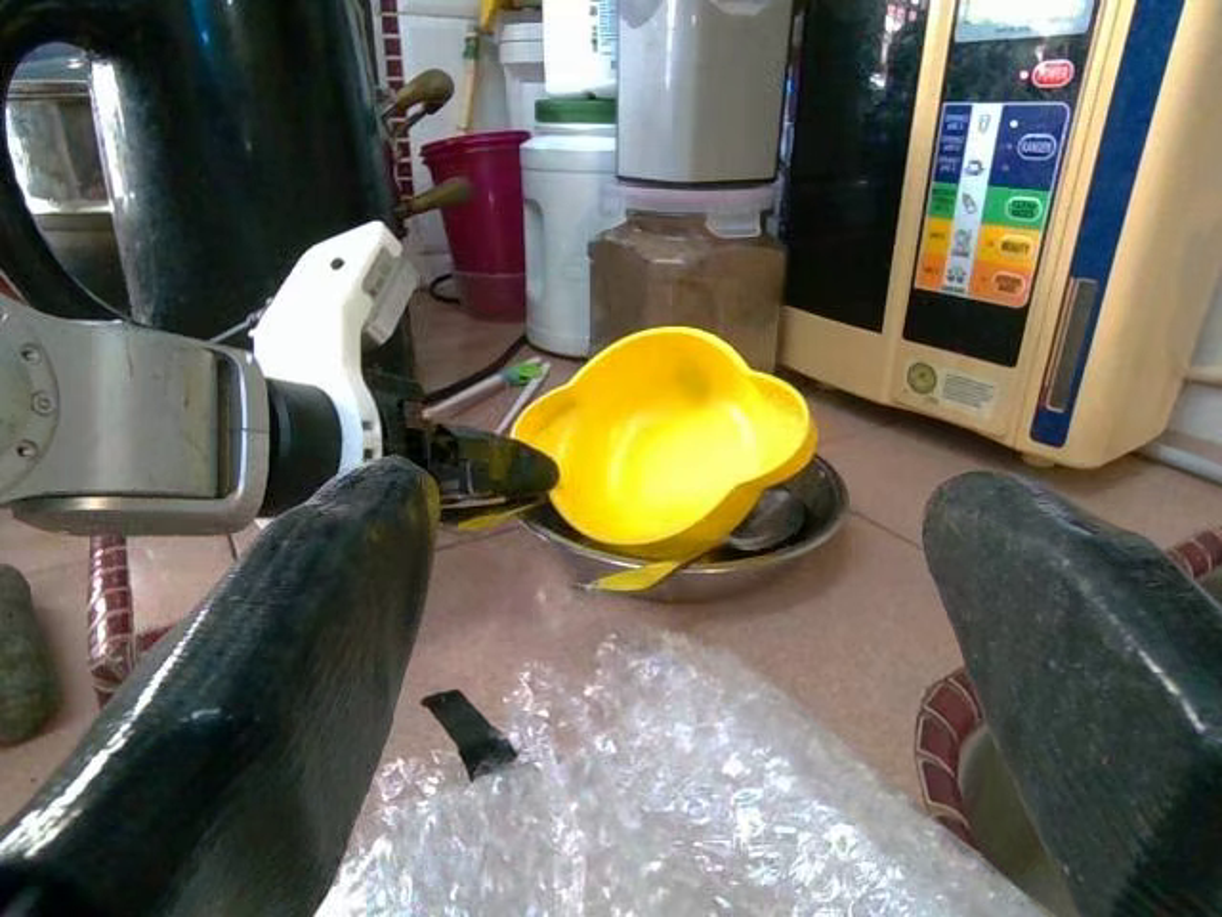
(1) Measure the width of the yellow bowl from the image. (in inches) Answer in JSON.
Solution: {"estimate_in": 4.2}
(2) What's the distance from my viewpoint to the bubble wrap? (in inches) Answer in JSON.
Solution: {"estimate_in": 7.9}
